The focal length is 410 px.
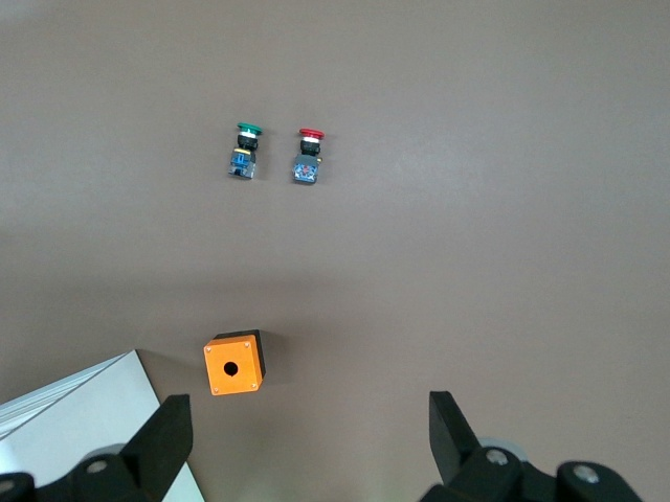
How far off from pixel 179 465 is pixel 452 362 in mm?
591

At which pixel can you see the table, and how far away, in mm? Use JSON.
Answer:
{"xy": [309, 439], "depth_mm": 683}

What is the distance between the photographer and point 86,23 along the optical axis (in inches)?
24.40

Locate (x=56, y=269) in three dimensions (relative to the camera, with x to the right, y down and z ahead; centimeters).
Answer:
(-46.3, 2.7, 66.0)

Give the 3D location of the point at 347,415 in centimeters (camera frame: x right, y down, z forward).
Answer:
(1.6, 27.4, 67.7)

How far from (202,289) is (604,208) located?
654 mm

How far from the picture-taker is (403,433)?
0.679m

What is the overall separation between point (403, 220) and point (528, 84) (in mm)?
281

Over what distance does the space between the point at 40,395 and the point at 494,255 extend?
72.1cm

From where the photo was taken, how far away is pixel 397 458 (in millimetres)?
684

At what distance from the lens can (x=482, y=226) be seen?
64.0cm

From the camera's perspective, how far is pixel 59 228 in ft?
2.142

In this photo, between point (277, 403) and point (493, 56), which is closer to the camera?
point (493, 56)

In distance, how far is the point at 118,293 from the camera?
2.173 feet

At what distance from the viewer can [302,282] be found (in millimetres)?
655

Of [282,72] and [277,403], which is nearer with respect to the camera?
[282,72]

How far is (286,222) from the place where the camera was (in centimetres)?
64.5

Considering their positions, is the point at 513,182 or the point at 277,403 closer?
the point at 513,182
